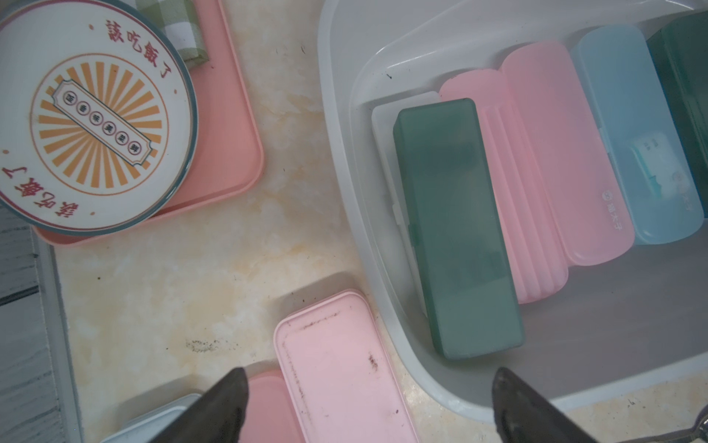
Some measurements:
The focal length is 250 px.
If x were measured leftward from the right edge, which of the green checked cloth seen at (170, 14) and the image centre would have the higher x, the centre or the object?
=> the object
If the image were rotated by four quarter turns, would the green checked cloth seen at (170, 14) sit on the left or right?
=> left
